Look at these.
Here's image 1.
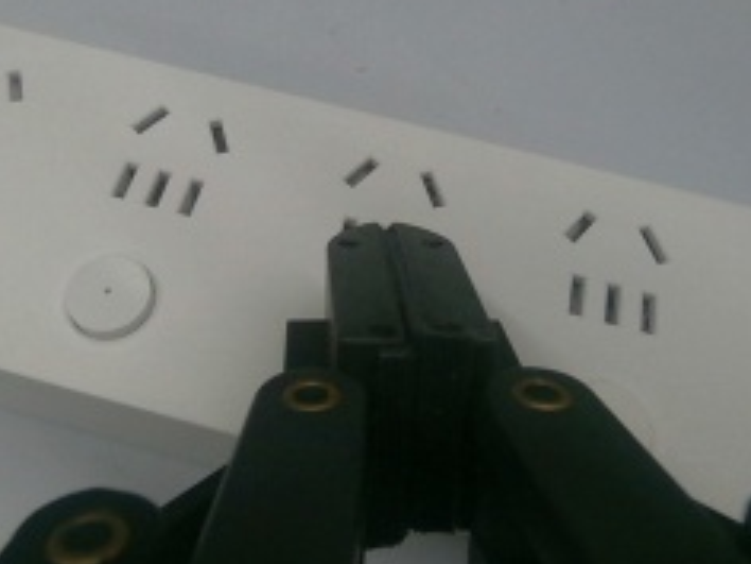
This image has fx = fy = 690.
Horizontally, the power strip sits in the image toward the left.
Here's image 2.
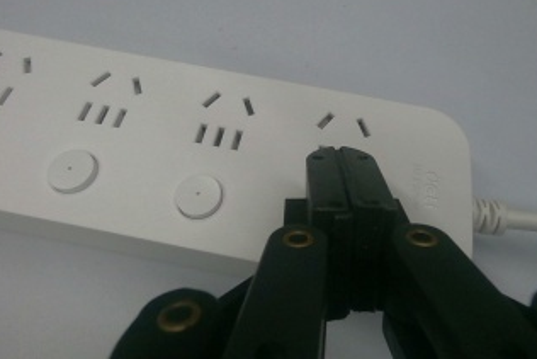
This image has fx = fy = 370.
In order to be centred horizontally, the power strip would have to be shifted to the right.
